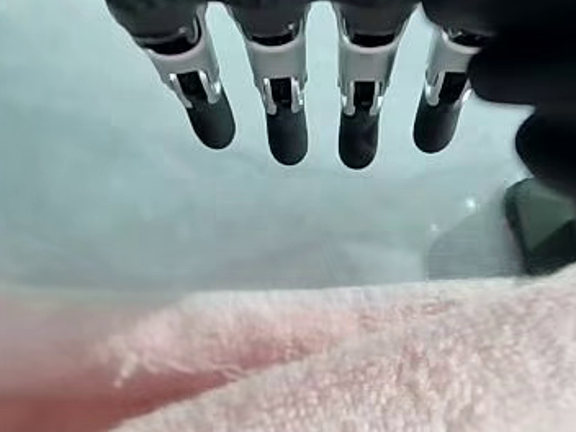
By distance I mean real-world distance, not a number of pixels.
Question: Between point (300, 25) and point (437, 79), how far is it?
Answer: around 43 mm

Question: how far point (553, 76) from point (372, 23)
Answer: around 74 mm

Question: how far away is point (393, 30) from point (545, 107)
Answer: around 76 mm

